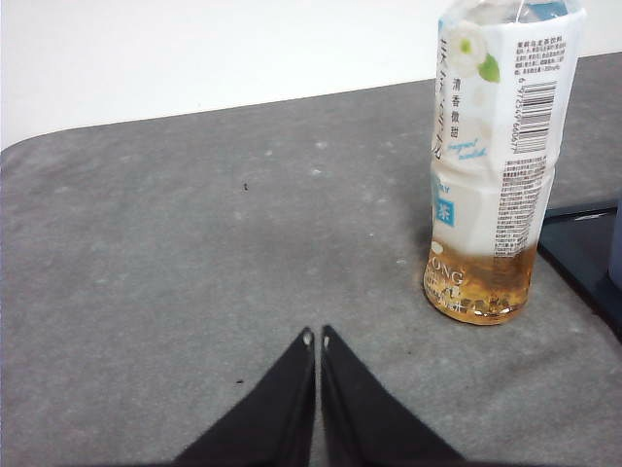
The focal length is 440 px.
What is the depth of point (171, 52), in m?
0.630
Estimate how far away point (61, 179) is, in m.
0.529
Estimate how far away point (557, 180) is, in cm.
40.2
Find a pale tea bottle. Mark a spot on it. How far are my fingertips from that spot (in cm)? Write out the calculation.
Where the fingertips would meet: at (321, 340), depth ≈ 12.3 cm
Pale tea bottle: at (496, 157), depth ≈ 20.2 cm
Ahead = object depth − fingertip depth = 20.2 − 12.3 = 7.9 cm
Right of the fingertips ≈ 8.0 cm
Down from the fingertips ≈ -6.5 cm
Distance = √(ahead² + right² + down²) = √(7.9² + 8.0² + (-6.5)²) = 13.0 cm
